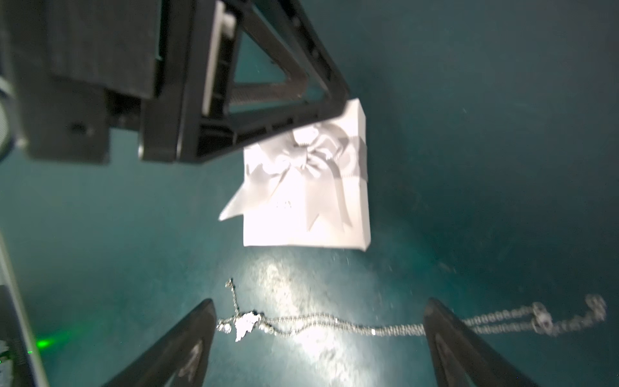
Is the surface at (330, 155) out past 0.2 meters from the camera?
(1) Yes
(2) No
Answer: (2)
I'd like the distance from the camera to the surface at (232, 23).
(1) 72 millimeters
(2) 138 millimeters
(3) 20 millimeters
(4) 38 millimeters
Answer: (1)
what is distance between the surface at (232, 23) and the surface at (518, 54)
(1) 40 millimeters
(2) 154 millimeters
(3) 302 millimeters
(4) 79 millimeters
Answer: (2)
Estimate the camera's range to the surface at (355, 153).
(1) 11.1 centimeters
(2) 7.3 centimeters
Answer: (1)
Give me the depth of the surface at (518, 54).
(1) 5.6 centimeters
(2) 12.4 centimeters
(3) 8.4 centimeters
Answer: (2)
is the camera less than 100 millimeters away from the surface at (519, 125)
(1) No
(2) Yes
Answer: (1)
